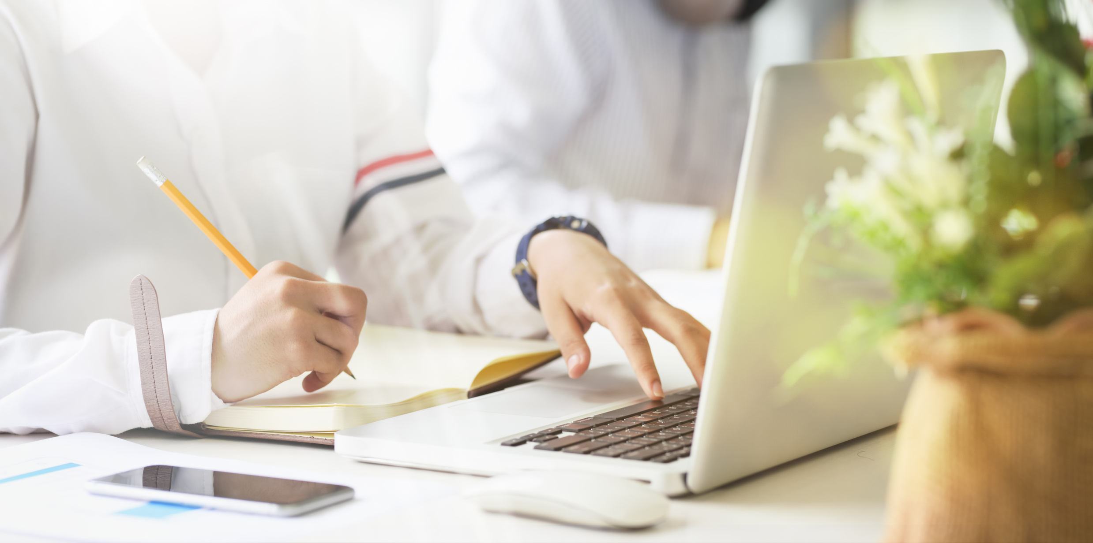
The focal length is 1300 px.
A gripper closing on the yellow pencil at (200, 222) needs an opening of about 0.7 centimeters.
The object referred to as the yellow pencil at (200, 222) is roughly 19.9 centimeters long.
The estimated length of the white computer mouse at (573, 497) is 9.5 centimeters.
